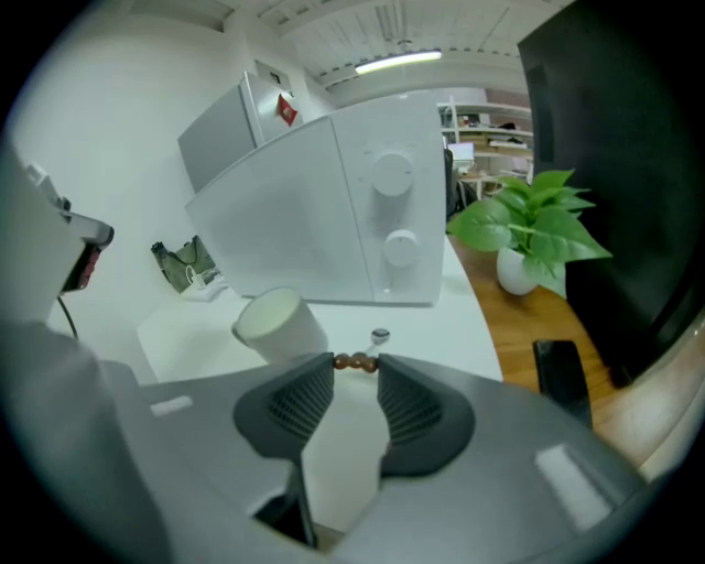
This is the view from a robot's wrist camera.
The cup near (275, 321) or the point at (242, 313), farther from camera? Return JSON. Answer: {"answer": "point at (242, 313)"}
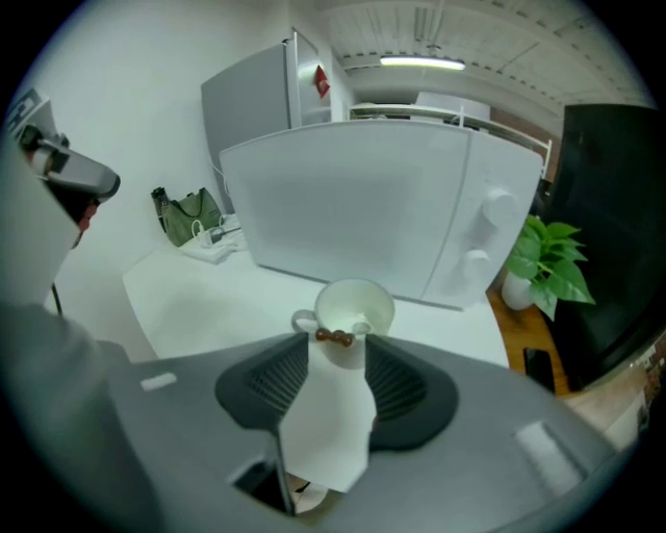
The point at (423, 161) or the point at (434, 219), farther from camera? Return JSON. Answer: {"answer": "point at (434, 219)"}
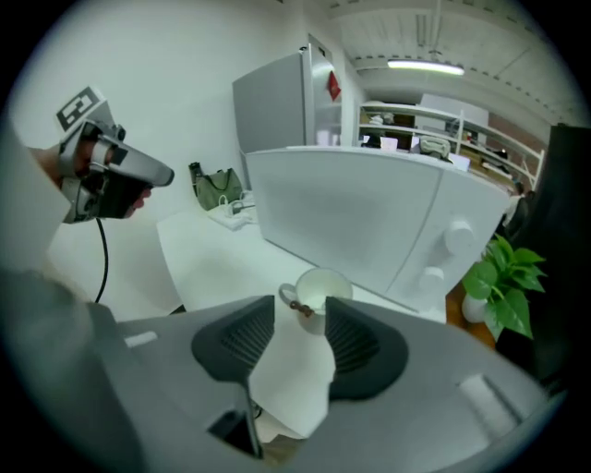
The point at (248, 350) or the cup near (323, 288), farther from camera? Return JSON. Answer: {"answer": "cup near (323, 288)"}
